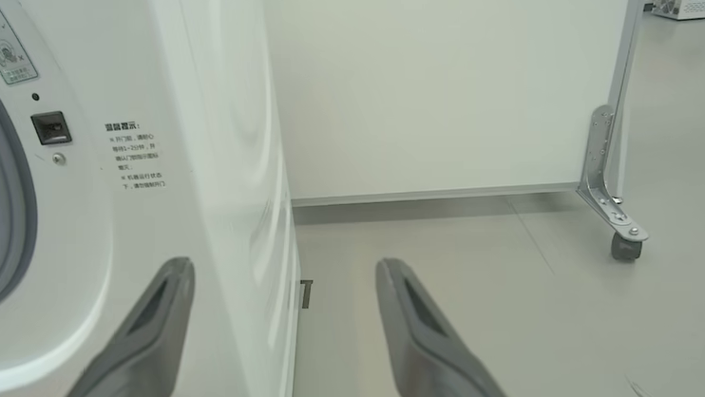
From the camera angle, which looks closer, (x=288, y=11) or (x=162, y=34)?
(x=162, y=34)

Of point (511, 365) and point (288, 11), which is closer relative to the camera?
point (511, 365)

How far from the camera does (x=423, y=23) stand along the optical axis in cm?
86.8

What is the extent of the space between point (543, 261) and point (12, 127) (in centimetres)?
85.4

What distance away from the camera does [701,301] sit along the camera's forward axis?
2.607 ft

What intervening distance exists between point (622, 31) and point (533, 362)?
0.576 m

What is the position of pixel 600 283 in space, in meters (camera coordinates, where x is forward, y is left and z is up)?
(0.845, -0.408, -0.145)

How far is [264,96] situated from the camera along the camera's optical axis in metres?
0.615

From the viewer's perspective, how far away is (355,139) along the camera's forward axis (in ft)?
3.095

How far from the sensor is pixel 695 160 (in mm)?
1242

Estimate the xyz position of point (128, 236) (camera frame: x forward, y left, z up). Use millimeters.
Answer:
(300, 153, -25)

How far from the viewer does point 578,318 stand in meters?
0.771

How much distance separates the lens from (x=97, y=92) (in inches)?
10.20

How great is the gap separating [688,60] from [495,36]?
62.19 inches

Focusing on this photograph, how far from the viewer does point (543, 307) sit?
2.614 ft

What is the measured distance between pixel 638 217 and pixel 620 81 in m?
0.277

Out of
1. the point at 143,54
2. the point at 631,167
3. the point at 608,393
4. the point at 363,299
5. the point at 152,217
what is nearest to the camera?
the point at 143,54

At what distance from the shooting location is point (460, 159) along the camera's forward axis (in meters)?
0.972

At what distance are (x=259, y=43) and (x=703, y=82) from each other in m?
1.756

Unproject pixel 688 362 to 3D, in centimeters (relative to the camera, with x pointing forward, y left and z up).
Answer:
(68.5, -45.4, -22.5)

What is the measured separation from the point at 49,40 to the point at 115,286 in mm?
168

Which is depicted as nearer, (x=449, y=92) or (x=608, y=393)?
(x=608, y=393)

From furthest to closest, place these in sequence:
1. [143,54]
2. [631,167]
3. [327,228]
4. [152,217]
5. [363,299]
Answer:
[631,167], [327,228], [363,299], [152,217], [143,54]
